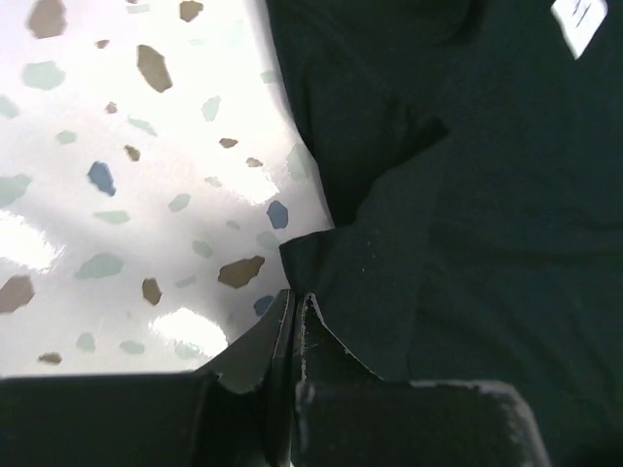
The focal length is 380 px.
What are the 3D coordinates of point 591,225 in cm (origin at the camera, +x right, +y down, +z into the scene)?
(24.0, -1.0, 32.9)

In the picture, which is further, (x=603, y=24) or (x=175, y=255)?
(x=603, y=24)

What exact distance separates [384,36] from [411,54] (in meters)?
0.020

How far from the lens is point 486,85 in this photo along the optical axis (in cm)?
25.5

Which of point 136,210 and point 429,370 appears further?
point 429,370

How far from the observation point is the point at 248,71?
0.628 ft

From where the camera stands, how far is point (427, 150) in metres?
0.234

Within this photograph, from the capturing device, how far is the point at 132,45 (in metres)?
0.168

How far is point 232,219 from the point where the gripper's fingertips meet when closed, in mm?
70

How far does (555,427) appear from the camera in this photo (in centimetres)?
34.7

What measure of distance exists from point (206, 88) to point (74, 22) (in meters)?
0.058

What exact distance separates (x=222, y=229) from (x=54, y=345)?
0.304ft

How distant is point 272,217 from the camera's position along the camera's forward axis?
20.7cm

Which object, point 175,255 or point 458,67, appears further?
point 458,67

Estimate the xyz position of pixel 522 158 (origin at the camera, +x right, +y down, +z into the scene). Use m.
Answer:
(0.153, -0.059, 0.282)

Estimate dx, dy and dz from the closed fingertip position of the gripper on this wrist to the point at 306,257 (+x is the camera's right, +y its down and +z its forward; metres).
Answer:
(0.002, -0.013, 0.063)

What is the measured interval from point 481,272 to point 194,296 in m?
0.201

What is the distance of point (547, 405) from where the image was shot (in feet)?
1.107

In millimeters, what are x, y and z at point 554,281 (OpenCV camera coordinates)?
(199, 38, 316)

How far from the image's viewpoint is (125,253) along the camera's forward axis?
17.8cm

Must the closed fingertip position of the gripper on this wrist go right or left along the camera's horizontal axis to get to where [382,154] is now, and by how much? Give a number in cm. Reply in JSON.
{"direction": "right", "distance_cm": 4.6}

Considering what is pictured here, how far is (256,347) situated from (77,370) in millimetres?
137

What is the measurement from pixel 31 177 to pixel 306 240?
0.424 ft

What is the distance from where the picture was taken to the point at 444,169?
9.72 inches

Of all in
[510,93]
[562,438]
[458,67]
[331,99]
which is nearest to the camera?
[331,99]

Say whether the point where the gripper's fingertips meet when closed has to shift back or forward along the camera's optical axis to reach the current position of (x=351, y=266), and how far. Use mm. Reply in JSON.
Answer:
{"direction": "forward", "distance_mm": 73}

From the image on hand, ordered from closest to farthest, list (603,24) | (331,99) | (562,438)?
(331,99) < (603,24) < (562,438)
